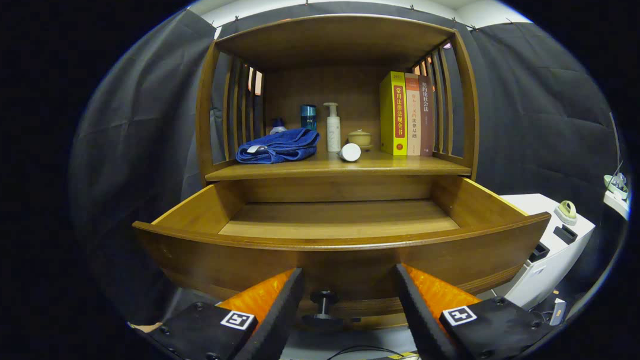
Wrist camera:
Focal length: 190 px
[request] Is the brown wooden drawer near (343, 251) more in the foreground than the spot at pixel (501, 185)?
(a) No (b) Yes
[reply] b
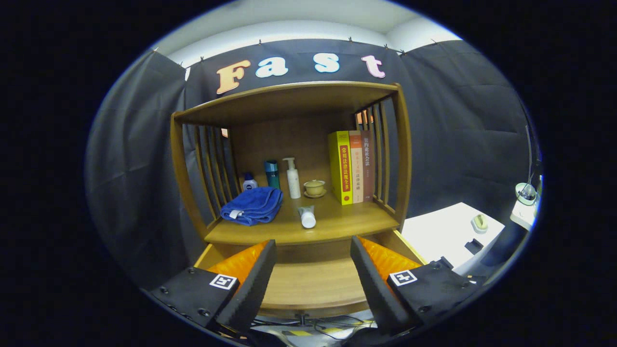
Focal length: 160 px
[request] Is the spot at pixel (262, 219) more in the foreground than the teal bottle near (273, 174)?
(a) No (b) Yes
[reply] b
